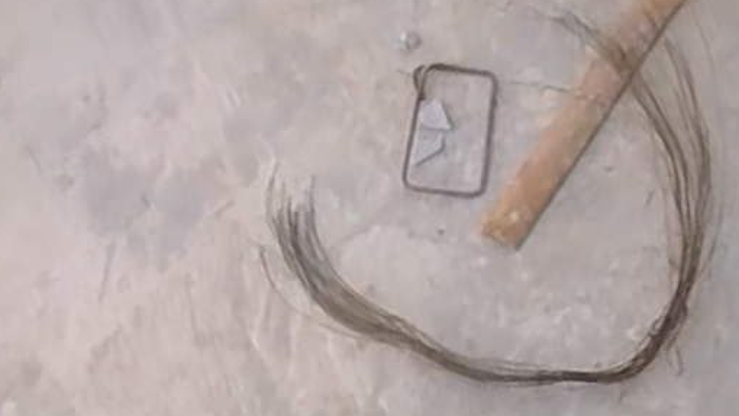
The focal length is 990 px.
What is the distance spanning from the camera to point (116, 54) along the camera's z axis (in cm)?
131.7

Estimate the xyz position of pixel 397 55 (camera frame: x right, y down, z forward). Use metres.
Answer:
(0.035, -0.167, 1.126)

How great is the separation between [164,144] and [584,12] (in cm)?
49.6

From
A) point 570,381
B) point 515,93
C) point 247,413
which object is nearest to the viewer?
point 570,381

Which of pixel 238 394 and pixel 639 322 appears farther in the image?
pixel 238 394

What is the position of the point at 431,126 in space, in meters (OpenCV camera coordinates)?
(0.067, -0.085, 1.062)

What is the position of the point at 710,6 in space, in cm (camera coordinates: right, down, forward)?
(37.5, -22.3, 106.8)

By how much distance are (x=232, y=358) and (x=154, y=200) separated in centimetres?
23.3

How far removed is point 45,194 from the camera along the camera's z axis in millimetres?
1203

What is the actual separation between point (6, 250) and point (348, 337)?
42.5 centimetres

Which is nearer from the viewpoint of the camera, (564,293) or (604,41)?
(564,293)

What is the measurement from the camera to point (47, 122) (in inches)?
50.13

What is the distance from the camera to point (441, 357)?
922mm

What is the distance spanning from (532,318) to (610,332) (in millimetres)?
76

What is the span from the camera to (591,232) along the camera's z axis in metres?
0.954

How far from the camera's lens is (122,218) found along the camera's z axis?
1146mm

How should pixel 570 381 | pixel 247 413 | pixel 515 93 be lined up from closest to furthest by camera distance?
1. pixel 570 381
2. pixel 247 413
3. pixel 515 93

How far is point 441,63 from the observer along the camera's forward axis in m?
1.101

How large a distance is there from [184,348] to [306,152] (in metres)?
0.241

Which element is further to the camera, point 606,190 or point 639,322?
point 606,190

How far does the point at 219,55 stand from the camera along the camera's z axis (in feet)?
4.097

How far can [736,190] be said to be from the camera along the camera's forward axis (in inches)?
37.48

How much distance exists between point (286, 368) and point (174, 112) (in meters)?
0.390
